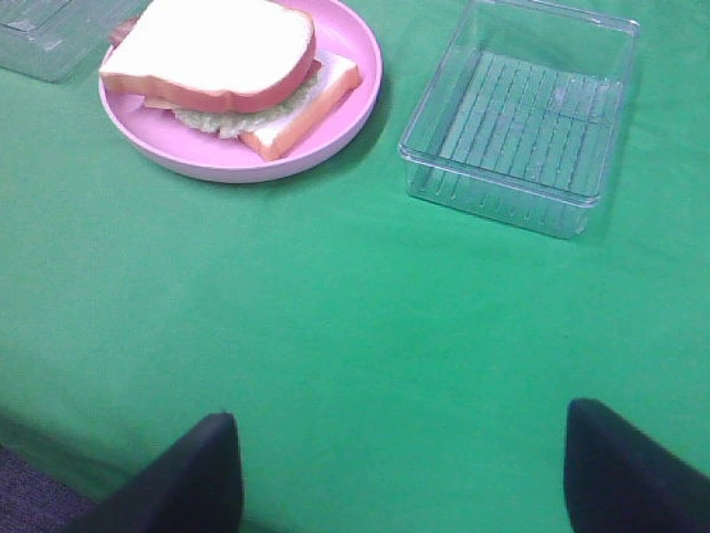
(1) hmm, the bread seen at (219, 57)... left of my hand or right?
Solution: left
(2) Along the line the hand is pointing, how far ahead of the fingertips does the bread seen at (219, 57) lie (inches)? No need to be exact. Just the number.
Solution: 15
